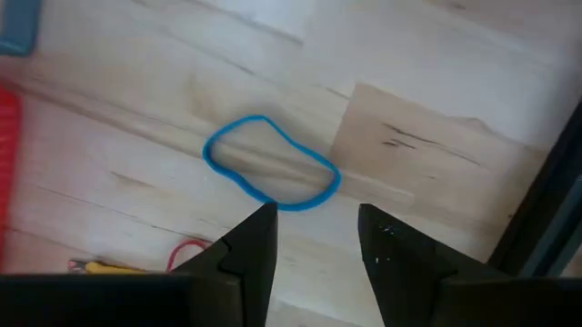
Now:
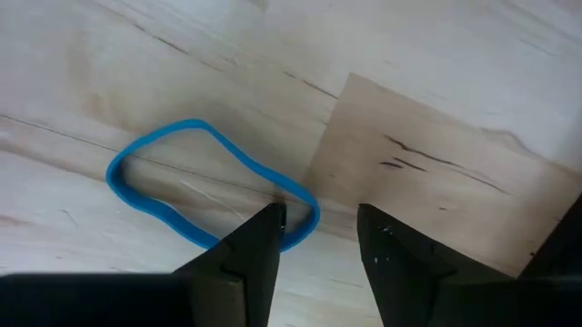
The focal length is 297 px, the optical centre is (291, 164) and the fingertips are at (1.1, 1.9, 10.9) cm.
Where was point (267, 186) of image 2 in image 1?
[305, 160]
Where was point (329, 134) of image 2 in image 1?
[345, 123]
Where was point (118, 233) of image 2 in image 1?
[206, 194]
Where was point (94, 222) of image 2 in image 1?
[190, 185]
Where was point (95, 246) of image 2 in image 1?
[190, 203]
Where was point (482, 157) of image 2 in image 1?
[458, 138]
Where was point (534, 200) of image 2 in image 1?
[505, 170]
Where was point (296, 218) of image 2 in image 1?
[323, 183]
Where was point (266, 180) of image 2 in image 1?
[304, 155]
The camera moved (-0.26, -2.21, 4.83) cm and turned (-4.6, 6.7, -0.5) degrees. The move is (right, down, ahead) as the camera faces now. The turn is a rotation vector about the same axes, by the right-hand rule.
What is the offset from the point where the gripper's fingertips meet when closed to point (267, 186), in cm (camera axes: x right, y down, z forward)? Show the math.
Match in image 1: (305, 160)
Lens distortion: small
With the camera's turn undone = (305, 160) rotated by (4.6, -6.7, 0.5) degrees = (270, 136)
Parallax in y = 136 - 186 = -50 px
Pixels from centre = 136 - 164 = -28 px
Depth = (focal length * move down - pixels from centre * move ahead) / parallax = (297 * (-2.21) - (-28) * 4.83) / (-50) = (-656.37 - (-135.24)) / (-50) = -521.13 / (-50) = 10.4 cm
Right of the camera = (x - centre x) * depth / focal length = (267 - 291) * 10.4 / 297 = -0.8 cm
Down from the camera = (y - centre y) * depth / focal length = (186 - 164) * 10.4 / 297 = 0.8 cm
Offset = (right, down, depth) - fingertips = (-0.8, 0.8, 10.4) - (1.1, 1.9, 10.9) = (-1.9, -1.1, -0.5) cm
Between the fingers? maybe
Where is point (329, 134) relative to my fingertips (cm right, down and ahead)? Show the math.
Match in image 1: (345, 123)
Lens distortion: small
With the camera's turn undone = (345, 123) rotated by (4.6, -6.7, 0.5) degrees = (311, 99)
Parallax in y = 99 - 134 = -35 px
Pixels from centre = 99 - 164 = -65 px
Depth = (focal length * move down - pixels from centre * move ahead) / parallax = (297 * (-2.21) - (-65) * 4.83) / (-35) = (-656.37 - (-313.95)) / (-35) = -342.42 / (-35) = 9.8 cm
Right of the camera = (x - centre x) * depth / focal length = (329 - 291) * 9.8 / 297 = 1.3 cm
Down from the camera = (y - centre y) * depth / focal length = (134 - 164) * 9.8 / 297 = -1.0 cm
Offset = (right, down, depth) - fingertips = (1.3, -1.0, 9.8) - (1.1, 1.9, 10.9) = (0.2, -2.9, -1.1) cm
Between the fingers? no
